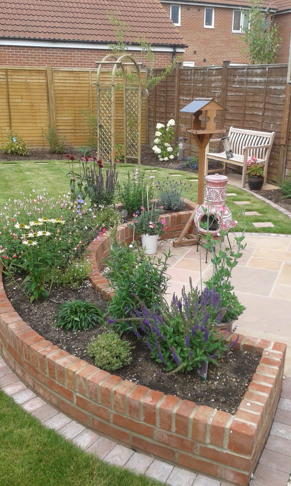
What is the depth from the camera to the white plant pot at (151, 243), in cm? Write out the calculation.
Edge pixels: (147, 234), (147, 254)
Actual size parallel to the image plane ≈ 24.0 cm
Size in the image = 254 − 234 = 20 px
Focal length ≈ 440 px
Distance from the camera = focal length × actual size ÷ size in the image = 440 × 24.0 ÷ 20 = 528.0 cm
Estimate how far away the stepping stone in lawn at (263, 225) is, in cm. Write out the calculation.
Edge pixels: (252, 225), (273, 224)
Actual size parallel to the image plane ≈ 29.3 cm
Size in the image = √((273 − 252)² + (225 − 224)²) = 21 px
Distance from the camera = focal length × actual size ÷ size in the image = 440 × 29.3 ÷ 21 = 613.9 cm
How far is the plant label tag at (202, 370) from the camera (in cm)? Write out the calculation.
Edge pixels: (205, 361), (203, 380)
Actual size parallel to the image plane ≈ 10.7 cm
Size in the image = √((205 − 203)² + (380 − 361)²) = 19 px
Distance from the camera = focal length × actual size ÷ size in the image = 440 × 10.7 ÷ 19 = 247.8 cm
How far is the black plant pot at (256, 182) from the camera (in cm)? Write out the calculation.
Edge pixels: (247, 183), (263, 183)
Actual size parallel to the image plane ≈ 29.6 cm
Size in the image = 263 − 247 = 16 px
Distance from the camera = focal length × actual size ÷ size in the image = 440 × 29.6 ÷ 16 = 814.0 cm
